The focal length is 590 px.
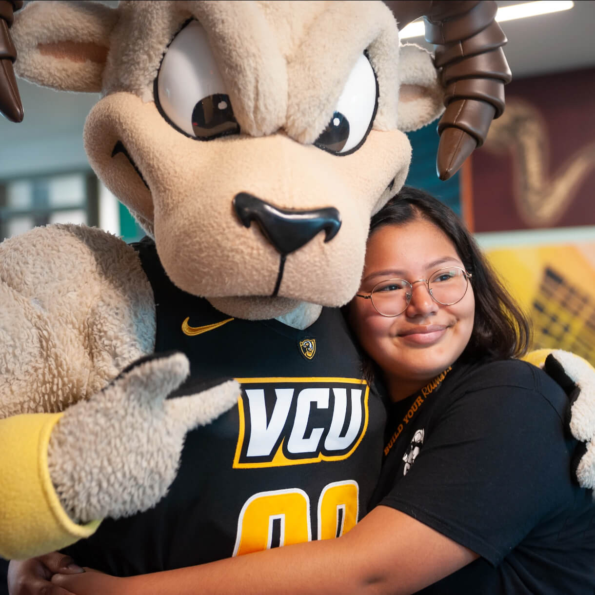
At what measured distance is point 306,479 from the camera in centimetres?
80

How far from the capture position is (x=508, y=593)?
0.88m

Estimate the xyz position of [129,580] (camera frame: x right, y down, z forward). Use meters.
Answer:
(-0.21, 0.35, 0.73)

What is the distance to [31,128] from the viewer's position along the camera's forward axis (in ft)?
16.4

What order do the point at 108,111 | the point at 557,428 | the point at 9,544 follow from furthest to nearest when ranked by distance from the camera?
1. the point at 557,428
2. the point at 108,111
3. the point at 9,544

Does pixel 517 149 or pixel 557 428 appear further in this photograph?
pixel 517 149

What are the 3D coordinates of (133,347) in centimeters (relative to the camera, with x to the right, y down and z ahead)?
(-20, 6, 71)

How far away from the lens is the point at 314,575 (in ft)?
2.45

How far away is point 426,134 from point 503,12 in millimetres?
898

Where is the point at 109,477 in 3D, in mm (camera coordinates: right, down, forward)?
(-182, 174, 575)

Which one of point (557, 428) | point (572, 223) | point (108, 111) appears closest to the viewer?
point (108, 111)

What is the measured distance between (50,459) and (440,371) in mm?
650

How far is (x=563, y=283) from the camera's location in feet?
12.5

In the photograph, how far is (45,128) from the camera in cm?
500

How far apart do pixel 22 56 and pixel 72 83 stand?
6 cm

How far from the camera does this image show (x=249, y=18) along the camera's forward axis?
618 millimetres

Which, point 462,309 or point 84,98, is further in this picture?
point 84,98

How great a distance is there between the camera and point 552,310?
151 inches

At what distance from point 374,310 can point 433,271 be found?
0.41 feet

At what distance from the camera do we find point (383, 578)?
0.77m

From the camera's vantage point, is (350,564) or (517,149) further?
(517,149)

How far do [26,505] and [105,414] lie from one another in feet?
0.35

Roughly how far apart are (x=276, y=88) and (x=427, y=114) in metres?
0.35
